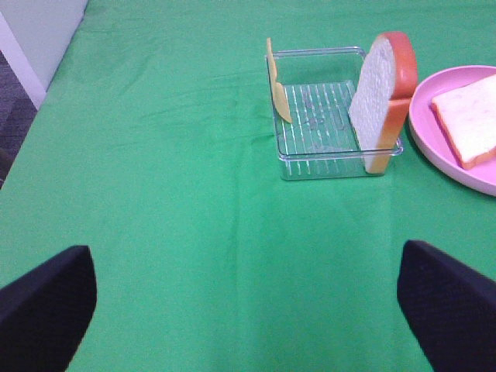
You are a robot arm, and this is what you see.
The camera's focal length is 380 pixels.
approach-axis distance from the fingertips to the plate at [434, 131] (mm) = 363
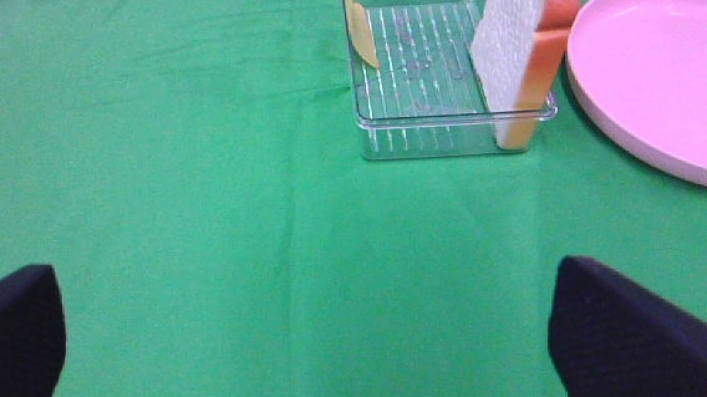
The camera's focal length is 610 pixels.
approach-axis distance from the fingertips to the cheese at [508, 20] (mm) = 309
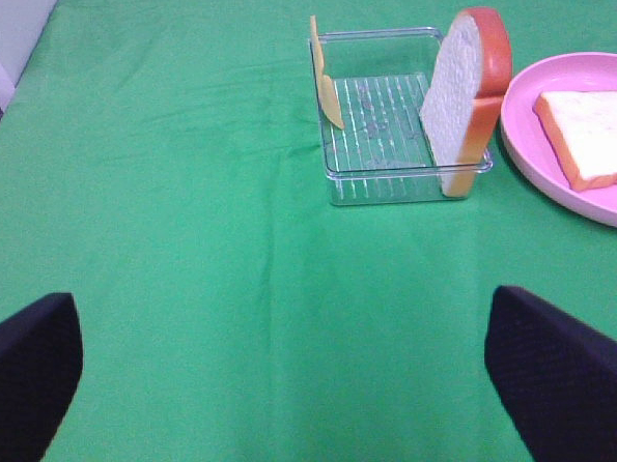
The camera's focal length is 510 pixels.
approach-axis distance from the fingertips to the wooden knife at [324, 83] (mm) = 379
